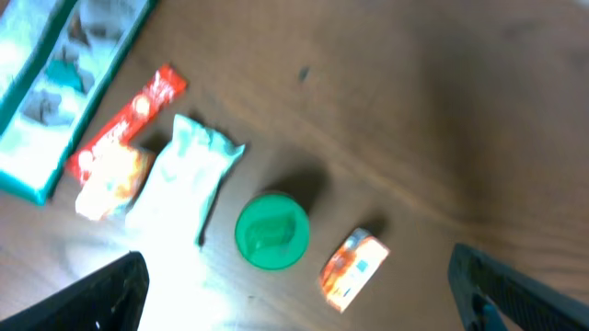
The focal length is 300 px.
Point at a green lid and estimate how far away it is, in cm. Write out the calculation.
Position in the image: (272, 222)
Endpoints: (272, 194), (272, 269)
Size in the image = 269 - 194 = 75 px
Actual size: about 6.5 cm
Depth = focal length * actual size / size in the image = 300 * 6.5 / 75 = 26.0 cm
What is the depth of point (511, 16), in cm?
36.8
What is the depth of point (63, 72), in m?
0.315
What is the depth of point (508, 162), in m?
0.360
